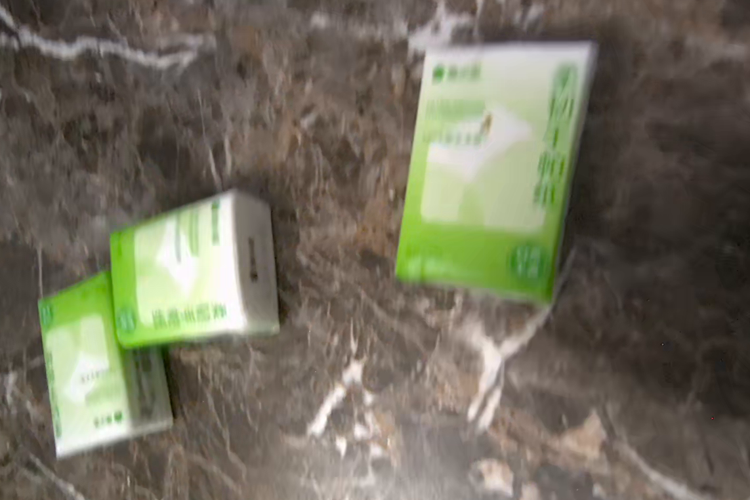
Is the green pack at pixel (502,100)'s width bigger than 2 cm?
Yes.
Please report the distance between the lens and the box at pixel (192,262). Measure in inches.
7.1 in.
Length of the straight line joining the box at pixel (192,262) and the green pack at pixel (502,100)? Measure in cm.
13.1 cm.
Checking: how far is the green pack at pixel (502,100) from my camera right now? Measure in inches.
5.3 in.
